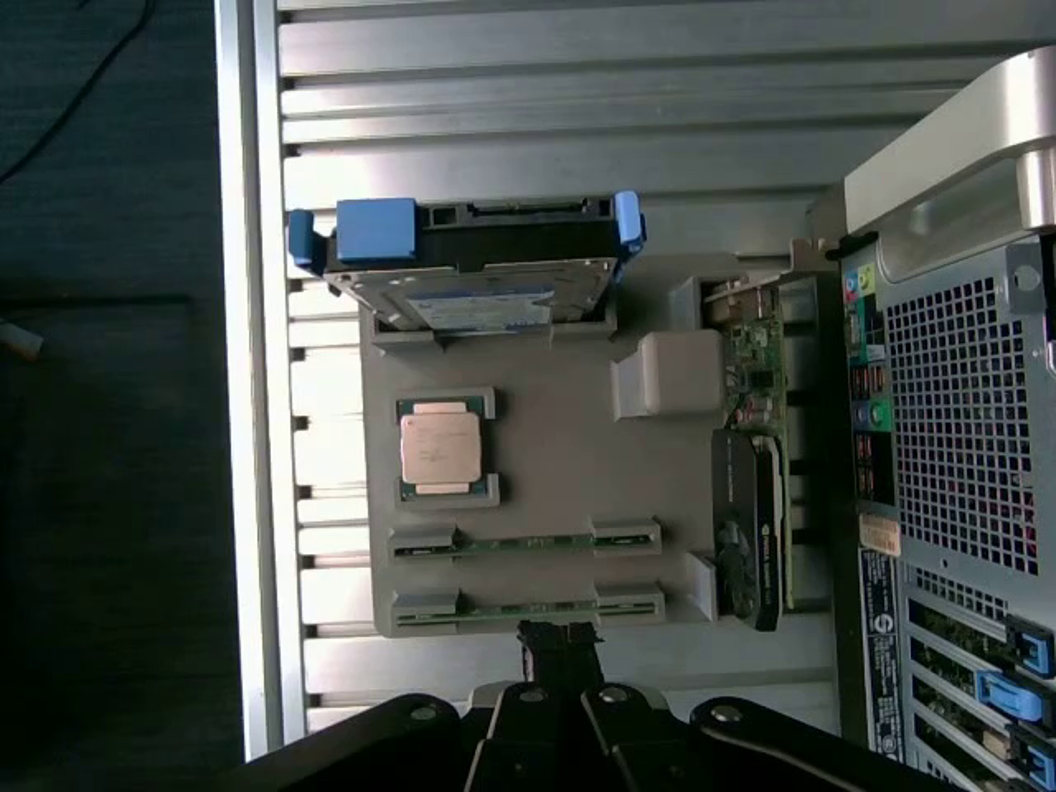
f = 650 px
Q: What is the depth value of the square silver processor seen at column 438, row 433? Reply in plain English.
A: Its depth is about 0.350 metres.
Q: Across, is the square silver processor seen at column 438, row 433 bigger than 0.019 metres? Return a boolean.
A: true
